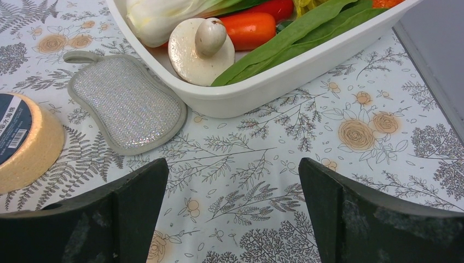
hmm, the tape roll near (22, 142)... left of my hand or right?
left
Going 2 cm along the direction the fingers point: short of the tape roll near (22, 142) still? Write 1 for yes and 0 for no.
1
